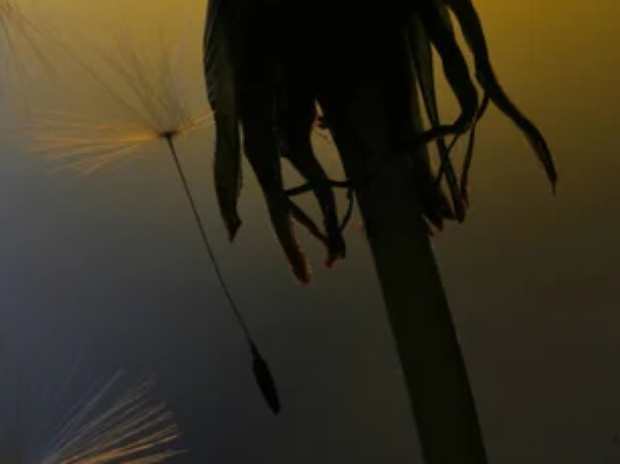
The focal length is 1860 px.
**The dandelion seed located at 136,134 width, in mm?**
Best guess: 7 millimetres.

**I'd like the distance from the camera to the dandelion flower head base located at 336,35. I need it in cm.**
Its depth is about 7.5 centimetres.

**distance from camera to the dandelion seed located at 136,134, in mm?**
It's about 88 millimetres away.

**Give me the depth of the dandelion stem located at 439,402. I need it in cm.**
Around 7.8 centimetres.

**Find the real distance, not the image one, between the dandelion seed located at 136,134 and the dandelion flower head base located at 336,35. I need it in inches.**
About 0.6 inches.

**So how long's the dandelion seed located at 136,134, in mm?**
close to 18 millimetres

